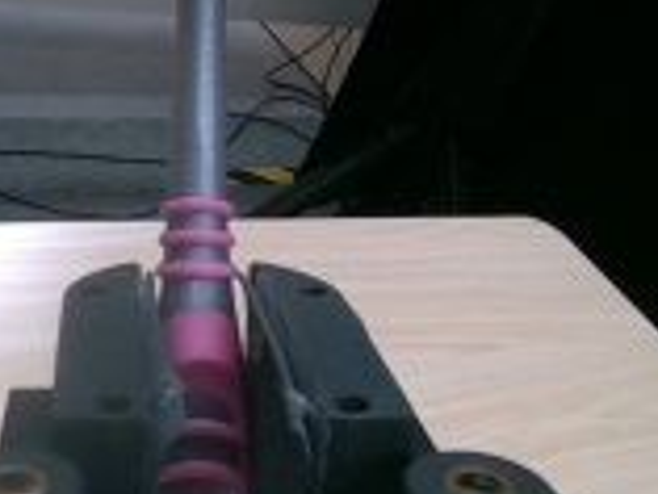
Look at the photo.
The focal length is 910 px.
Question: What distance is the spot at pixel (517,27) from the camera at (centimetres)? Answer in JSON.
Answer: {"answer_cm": 144.8}

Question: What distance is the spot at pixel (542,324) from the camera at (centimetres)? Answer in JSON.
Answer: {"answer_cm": 59.3}

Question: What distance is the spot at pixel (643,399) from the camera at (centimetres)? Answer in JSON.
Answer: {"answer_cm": 57.5}

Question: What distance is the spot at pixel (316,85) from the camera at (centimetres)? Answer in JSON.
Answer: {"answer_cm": 221.3}

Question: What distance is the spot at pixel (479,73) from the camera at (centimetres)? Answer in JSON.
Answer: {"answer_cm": 150.6}

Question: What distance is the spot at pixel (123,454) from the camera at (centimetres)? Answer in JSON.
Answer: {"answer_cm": 7.4}

